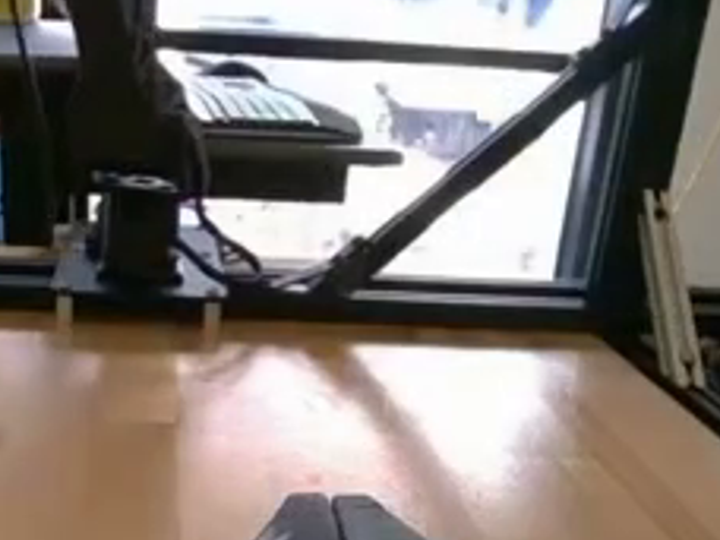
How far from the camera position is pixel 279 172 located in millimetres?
1012

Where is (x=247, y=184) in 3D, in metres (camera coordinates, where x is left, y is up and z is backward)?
(0.112, 0.082, -1.005)

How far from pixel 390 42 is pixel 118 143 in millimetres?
2250

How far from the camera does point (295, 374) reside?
66.0cm

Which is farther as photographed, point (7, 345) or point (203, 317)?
point (203, 317)

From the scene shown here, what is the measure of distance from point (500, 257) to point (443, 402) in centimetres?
23.9

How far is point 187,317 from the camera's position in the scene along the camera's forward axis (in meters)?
0.728

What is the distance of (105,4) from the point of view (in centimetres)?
63.7

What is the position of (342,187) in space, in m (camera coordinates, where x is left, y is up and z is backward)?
(0.021, 0.080, -1.036)

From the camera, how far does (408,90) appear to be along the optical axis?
285.1cm

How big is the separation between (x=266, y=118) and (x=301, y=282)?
0.981 feet

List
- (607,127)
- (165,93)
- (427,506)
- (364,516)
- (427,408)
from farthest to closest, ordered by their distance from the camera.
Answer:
(607,127), (165,93), (427,408), (427,506), (364,516)

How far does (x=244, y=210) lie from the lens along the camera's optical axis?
1.026 meters

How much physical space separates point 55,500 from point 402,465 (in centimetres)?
18.6

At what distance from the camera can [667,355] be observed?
28.42 inches

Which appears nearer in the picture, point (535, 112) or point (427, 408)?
point (427, 408)

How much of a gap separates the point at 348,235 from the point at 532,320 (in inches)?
6.11

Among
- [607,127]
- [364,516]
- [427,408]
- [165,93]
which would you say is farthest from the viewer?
[607,127]

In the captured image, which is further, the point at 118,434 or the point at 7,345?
the point at 7,345

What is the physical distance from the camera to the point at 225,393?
0.616 metres

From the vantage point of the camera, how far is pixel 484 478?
0.547 m

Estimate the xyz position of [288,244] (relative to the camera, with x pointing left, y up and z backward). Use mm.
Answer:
(68, 22, -947)

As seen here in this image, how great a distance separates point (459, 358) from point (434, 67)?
221.1 cm
